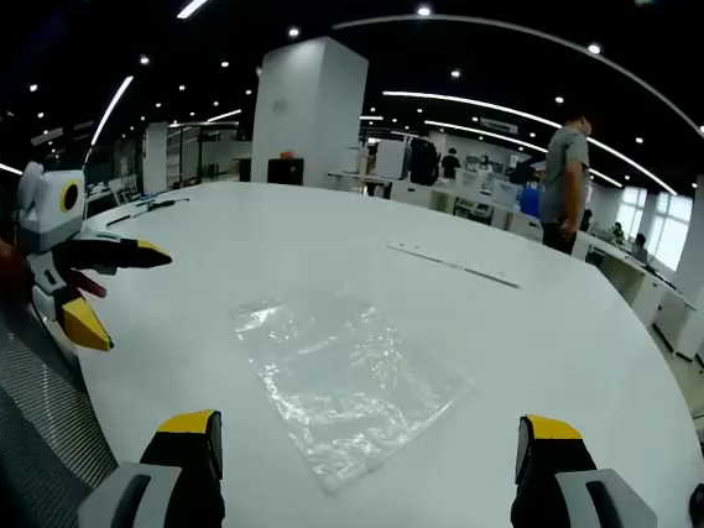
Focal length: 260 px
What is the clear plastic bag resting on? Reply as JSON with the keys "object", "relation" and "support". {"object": "clear plastic bag", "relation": "on", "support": "white table"}
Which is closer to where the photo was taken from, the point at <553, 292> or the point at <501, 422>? the point at <501, 422>
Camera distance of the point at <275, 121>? 236 centimetres or so.
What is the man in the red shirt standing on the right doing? His shirt is grey, not red; he's standing.
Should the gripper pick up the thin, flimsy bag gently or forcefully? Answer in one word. Gently
